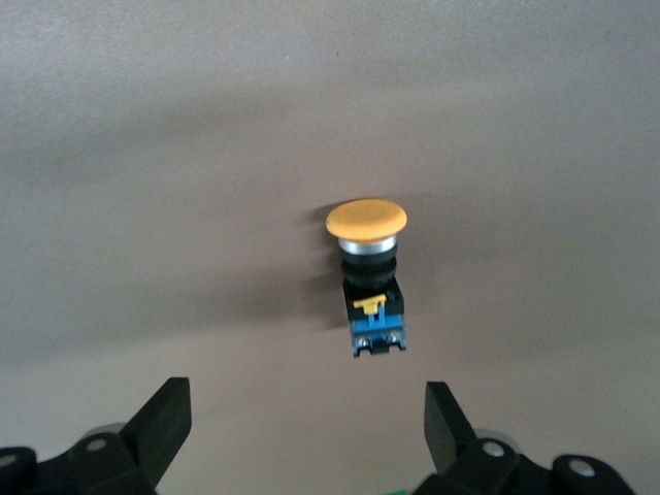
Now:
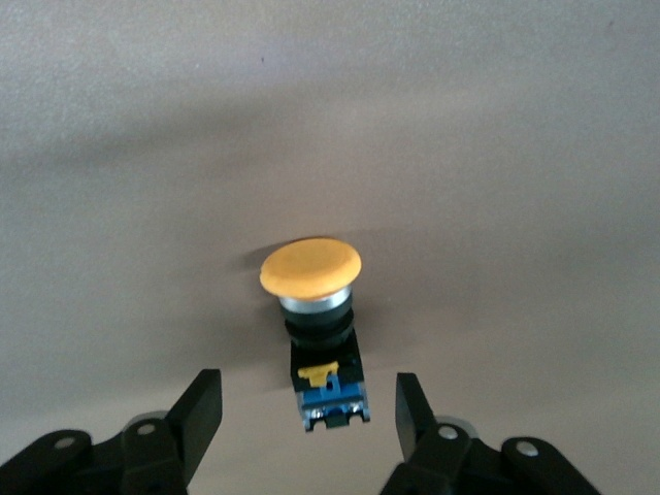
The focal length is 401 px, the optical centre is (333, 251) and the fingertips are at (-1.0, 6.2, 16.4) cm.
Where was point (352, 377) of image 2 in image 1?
[395, 309]
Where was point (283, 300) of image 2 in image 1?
[343, 244]
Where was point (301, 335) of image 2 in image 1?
[356, 274]
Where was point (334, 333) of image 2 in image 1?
[383, 272]
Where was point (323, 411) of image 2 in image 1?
[368, 341]
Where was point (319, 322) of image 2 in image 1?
[372, 262]
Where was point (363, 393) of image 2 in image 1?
[402, 324]
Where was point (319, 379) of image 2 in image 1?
[371, 307]
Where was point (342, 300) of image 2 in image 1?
[391, 246]
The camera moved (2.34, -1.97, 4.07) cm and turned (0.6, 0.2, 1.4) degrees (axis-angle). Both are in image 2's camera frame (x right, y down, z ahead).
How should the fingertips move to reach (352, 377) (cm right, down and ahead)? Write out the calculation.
In image 1: (395, 309)
Lens distortion: small
Without the rotation = (395, 309) rotated by (-0.6, -0.2, -1.4) degrees = (395, 312)
Disparity in y = 312 − 377 = -65 px
Pixels from centre = 312 − 251 = 61 px
Depth = (focal length × move down − pixels from centre × move ahead) ÷ disparity = (401 × (-1.97) − 61 × 4.07) ÷ (-65) = (-789.97 − 248.27) ÷ (-65) = -1038.24 ÷ (-65) = 16.0 cm
Right of the camera = (x − centre x) × depth ÷ focal length = (352 − 333) × 16.0 ÷ 401 = 0.8 cm
Down from the camera = (y − centre y) × depth ÷ focal length = (377 − 251) × 16.0 ÷ 401 = 5.0 cm
From the fingertips = (right, down, depth) − fingertips = (0.8, 5.0, 16.0) − (-1.0, 6.2, 16.4) = (1.8, -1.2, -0.4) cm
If I closed now, would that point be between the fingertips? maybe
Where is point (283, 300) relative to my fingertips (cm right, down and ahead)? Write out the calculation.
In image 1: (343, 244)
Lens distortion: small
Without the rotation = (343, 244) rotated by (-0.6, -0.2, -1.4) degrees = (341, 248)
Disparity in x = 341 − 283 = 58 px
Pixels from centre = 341 − 333 = 8 px
Depth = (focal length × move right − pixels from centre × move ahead) ÷ disparity = (401 × 2.34 − 8 × 4.07) ÷ 58 = (938.34 − 32.56) ÷ 58 = 905.78 ÷ 58 = 15.6 cm
Right of the camera = (x − centre x) × depth ÷ focal length = (283 − 333) × 15.6 ÷ 401 = -1.9 cm
Down from the camera = (y − centre y) × depth ÷ focal length = (300 − 251) × 15.6 ÷ 401 = 1.9 cm
From the fingertips = (right, down, depth) − fingertips = (-1.9, 1.9, 15.6) − (-1.0, 6.2, 16.4) = (-0.9, -4.3, -0.8) cm
If I closed now, would that point be between the fingertips? no
